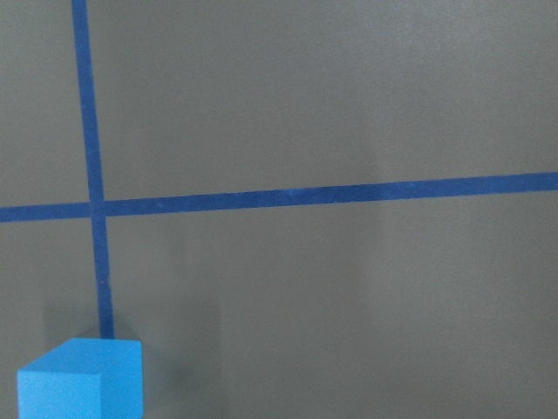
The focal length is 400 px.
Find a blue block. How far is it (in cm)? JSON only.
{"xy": [88, 379], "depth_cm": 21.1}
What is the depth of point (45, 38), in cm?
25.6
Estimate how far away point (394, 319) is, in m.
0.24
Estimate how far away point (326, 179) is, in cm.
23.7
